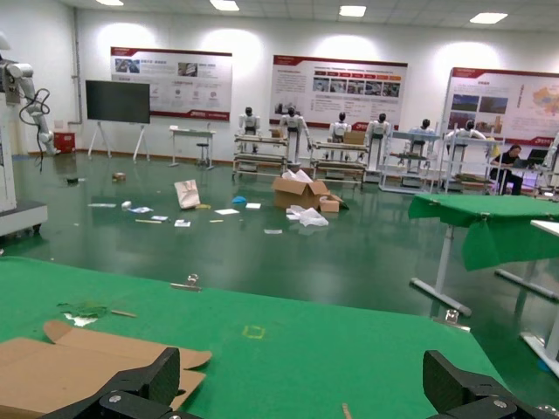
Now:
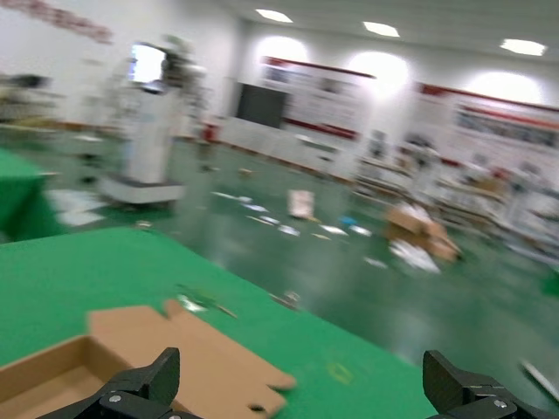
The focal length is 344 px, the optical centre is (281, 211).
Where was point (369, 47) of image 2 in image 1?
[217, 25]
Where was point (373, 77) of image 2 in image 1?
[229, 54]
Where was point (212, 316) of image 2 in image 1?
[107, 323]
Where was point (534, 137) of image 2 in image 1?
[379, 89]
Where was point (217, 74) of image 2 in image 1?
[56, 74]
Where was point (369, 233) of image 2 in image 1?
[260, 206]
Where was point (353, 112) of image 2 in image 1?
[218, 93]
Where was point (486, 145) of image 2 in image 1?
[343, 103]
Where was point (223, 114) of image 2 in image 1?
[74, 118]
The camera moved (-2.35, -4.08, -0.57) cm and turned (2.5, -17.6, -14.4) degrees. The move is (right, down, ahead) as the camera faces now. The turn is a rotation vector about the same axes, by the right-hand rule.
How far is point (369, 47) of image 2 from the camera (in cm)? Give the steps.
Match in image 1: (217, 25)
Lens distortion: small
Without the rotation = (217, 25) rotated by (-2.5, 17.6, 14.4) degrees = (369, 45)
Parallax in y = 45 - 47 = -2 px, too small to triangulate
Depth by eye ≈ 646.0 cm
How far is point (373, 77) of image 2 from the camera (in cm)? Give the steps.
Match in image 1: (229, 54)
Lens distortion: small
Without the rotation = (229, 54) rotated by (-2.5, 17.6, 14.4) degrees = (373, 74)
Parallax in y = 74 - 77 = -3 px, too small to triangulate
Depth by eye ≈ 642.7 cm
